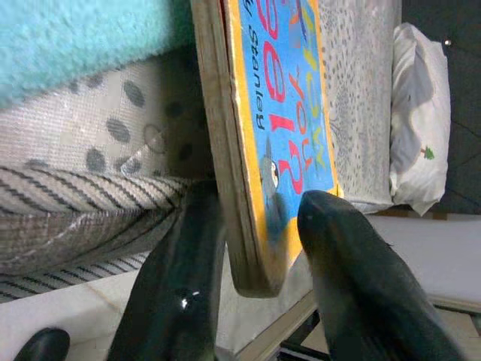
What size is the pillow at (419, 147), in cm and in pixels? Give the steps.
Physical size ≈ 60.6 cm
Opposite edges: (417, 212), (423, 34)
Size in the image = √((423 − 417)² + (212 − 34)²) = 178 px
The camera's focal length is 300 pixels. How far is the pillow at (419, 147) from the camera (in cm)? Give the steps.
Depth = focal length × physical size ÷ size in the image = 300 × 60.6 ÷ 178 = 102.1 cm
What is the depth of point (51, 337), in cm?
57.5
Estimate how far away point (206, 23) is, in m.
0.080
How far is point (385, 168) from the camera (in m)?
0.914
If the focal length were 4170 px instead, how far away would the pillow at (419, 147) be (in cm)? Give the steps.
Depth = focal length × physical size ÷ size in the image = 4170 × 60.6 ÷ 178 = 1419.7 cm
